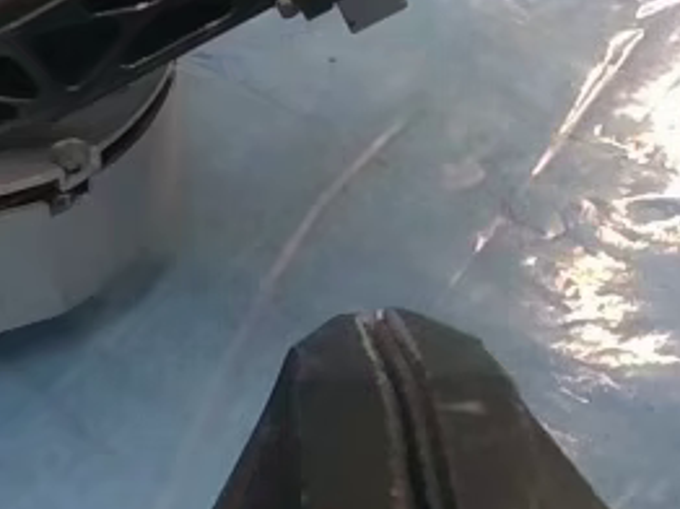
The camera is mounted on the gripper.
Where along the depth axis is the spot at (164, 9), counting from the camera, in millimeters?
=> 126 mm
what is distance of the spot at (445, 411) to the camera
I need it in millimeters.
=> 76 mm
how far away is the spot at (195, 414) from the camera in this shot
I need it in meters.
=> 0.166 m
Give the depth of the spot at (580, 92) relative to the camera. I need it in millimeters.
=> 259 mm
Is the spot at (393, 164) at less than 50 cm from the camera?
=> yep
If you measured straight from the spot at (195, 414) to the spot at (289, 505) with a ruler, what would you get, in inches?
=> 3.9 in
